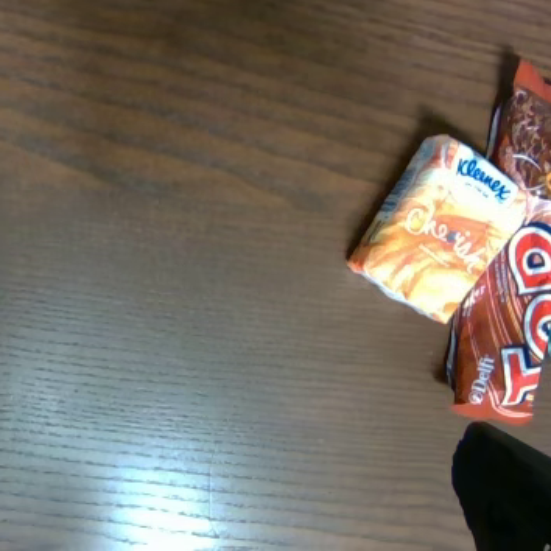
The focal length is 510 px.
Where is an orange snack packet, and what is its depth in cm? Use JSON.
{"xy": [452, 210], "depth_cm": 22.8}
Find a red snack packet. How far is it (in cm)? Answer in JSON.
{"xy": [500, 327], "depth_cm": 24.7}
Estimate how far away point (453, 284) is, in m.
0.23
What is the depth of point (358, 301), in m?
0.26
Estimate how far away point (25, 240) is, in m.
0.23
